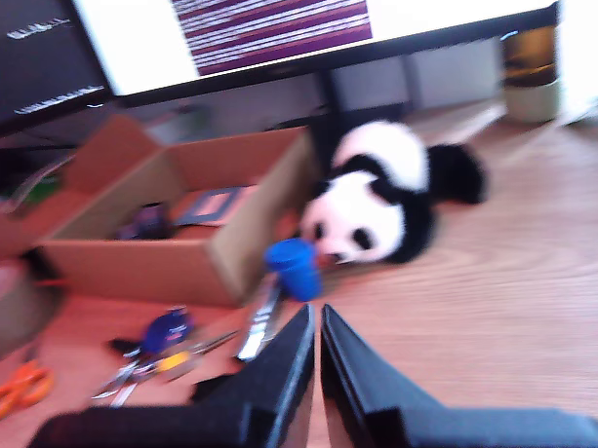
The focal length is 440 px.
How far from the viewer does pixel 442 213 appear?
0.392 metres

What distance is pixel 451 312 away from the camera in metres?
0.295

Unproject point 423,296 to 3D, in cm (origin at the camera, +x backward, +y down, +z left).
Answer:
(-31.5, 5.2, -8.9)

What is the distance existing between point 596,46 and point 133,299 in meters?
0.597

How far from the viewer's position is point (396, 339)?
290 millimetres

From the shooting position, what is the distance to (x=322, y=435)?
25.1 cm

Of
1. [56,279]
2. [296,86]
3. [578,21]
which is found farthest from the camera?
[296,86]

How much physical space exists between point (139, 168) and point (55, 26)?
23.6 centimetres

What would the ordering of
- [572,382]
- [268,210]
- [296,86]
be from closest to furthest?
[572,382]
[268,210]
[296,86]

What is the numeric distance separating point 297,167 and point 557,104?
0.285m

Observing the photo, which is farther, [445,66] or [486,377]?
[445,66]

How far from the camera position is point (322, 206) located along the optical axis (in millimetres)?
347

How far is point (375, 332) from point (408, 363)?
35 mm

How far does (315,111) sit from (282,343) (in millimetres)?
620

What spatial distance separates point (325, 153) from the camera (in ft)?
1.848

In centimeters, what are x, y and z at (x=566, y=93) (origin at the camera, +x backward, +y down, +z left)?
(-51.2, -15.3, -31.1)

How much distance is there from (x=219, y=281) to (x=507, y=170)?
11.24 inches

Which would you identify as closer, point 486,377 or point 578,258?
point 486,377

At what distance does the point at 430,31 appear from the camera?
0.432 m

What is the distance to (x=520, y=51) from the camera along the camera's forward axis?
17.64 inches

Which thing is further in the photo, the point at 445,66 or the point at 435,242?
the point at 445,66

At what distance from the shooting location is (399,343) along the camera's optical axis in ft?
0.944

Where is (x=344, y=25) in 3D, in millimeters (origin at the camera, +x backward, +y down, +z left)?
(-461, -206, -48)
